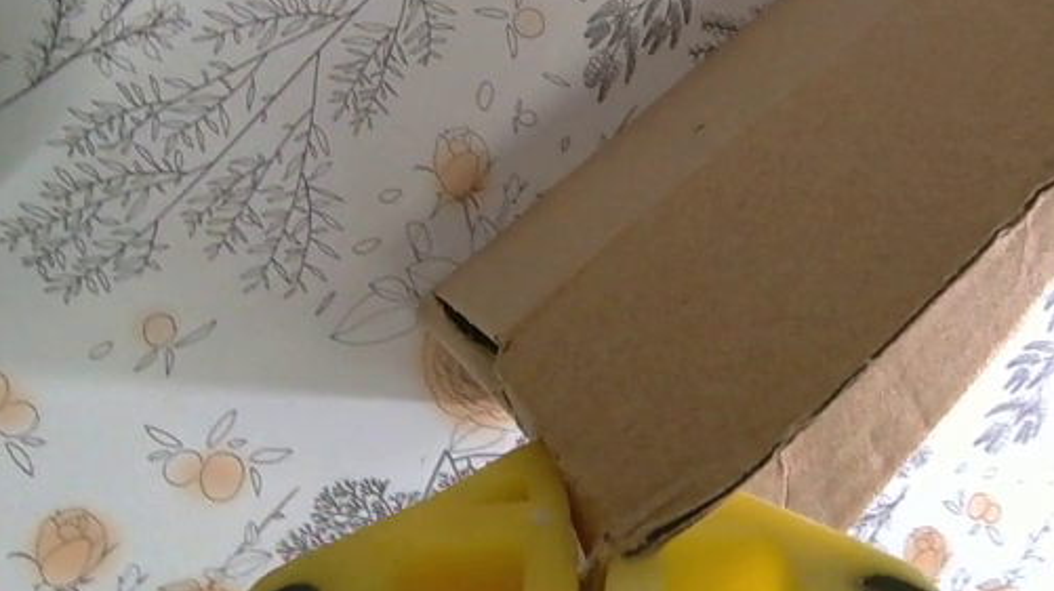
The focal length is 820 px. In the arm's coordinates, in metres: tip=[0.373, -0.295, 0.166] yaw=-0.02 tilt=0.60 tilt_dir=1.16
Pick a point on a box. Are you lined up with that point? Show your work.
Box: pixel (886, 169)
Going straight down, the gripper lands at: (459, 361)
Error right in the image ≈ 0.035 m
Error up in the image ≈ 0.037 m
Image right, in the arm's axes = (cos(yaw), sin(yaw)) = (cos(-0.02), sin(-0.02)) = (1.000, -0.020)
Image up, in the arm's axes = (-sin(yaw), cos(yaw)) = (0.020, 1.000)
Move = error right × image right + error up × image up = 0.035 × (1.000, -0.020) + 0.037 × (0.020, 1.000) = (0.036, 0.036) m
New position = tip + move = (0.373, -0.295) + (0.036, 0.036) = (0.409, -0.259) m
Length of the move = √(0.036² + 0.036²) = 0.051 m
Lined up (within 0.02 m)? 0.051 ≥ 0.02, so no
